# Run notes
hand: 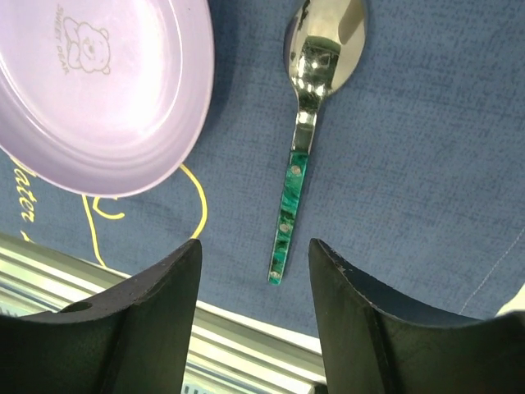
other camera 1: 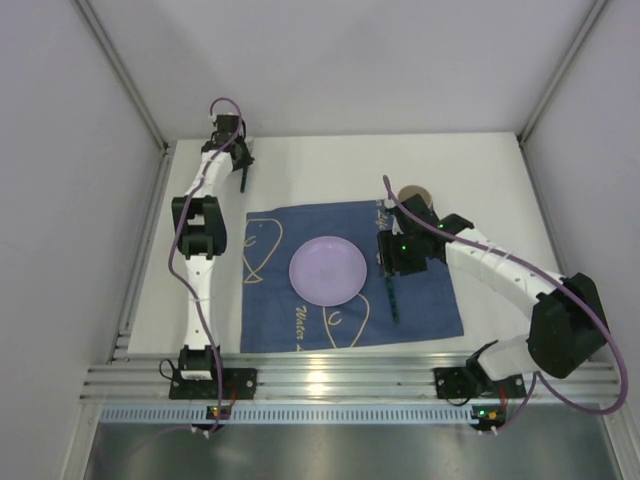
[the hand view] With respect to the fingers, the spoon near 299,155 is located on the right.
